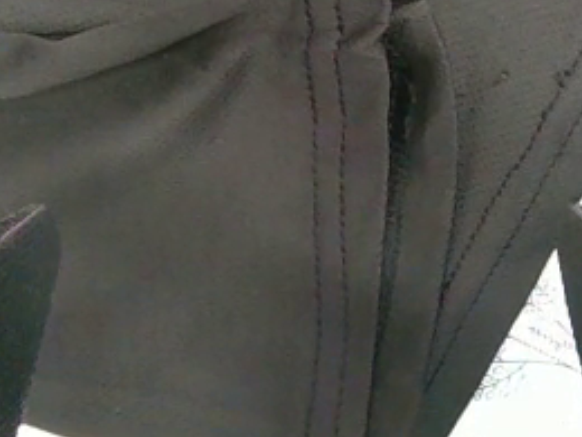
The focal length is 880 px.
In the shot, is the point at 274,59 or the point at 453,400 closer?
the point at 274,59

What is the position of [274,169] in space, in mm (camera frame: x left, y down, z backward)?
(4, -11, -198)

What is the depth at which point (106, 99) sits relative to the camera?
0.642 feet

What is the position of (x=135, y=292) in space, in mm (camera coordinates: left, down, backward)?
(36, 17, -211)

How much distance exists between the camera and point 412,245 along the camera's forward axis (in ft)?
0.660

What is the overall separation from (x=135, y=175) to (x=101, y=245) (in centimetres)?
1.9

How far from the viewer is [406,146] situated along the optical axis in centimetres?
19.2

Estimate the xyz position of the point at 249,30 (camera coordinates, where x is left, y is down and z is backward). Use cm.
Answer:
(0.9, -4.1, -18.9)

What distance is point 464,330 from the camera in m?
0.206

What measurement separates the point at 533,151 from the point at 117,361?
0.109 m

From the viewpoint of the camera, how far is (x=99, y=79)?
195 millimetres

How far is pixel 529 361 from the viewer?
20.7 centimetres

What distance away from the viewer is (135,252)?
0.208 m

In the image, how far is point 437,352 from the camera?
8.23 inches

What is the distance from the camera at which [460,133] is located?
192 mm

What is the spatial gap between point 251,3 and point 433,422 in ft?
0.350

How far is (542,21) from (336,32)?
0.045 m

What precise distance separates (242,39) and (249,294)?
59 mm

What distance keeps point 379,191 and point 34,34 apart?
3.35 inches
